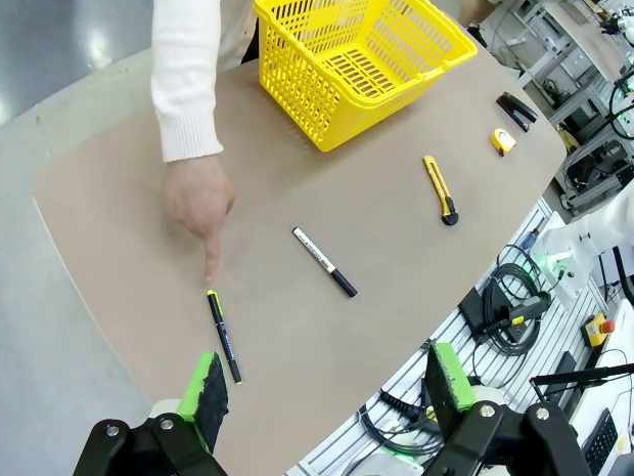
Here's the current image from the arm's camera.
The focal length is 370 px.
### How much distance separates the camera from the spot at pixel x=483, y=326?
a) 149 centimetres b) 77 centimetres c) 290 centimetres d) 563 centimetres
b) 77 centimetres

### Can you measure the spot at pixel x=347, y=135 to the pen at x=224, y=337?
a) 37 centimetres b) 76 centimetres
a) 37 centimetres

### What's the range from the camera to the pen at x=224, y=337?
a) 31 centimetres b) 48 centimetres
b) 48 centimetres

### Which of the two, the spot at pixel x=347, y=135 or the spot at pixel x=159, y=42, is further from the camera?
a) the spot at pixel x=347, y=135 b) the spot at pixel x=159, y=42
a) the spot at pixel x=347, y=135

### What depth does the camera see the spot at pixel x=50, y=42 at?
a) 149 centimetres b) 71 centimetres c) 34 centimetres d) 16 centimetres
a) 149 centimetres

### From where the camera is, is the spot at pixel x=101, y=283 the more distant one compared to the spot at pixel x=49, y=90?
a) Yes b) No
b) No

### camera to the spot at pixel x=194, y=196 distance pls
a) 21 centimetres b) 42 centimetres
b) 42 centimetres

